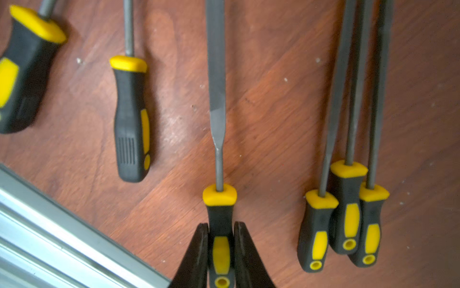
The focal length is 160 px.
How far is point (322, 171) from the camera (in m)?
0.10
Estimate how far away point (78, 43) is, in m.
0.08
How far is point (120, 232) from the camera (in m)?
0.12
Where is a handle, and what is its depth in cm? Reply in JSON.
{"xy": [372, 197], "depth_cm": 10.0}
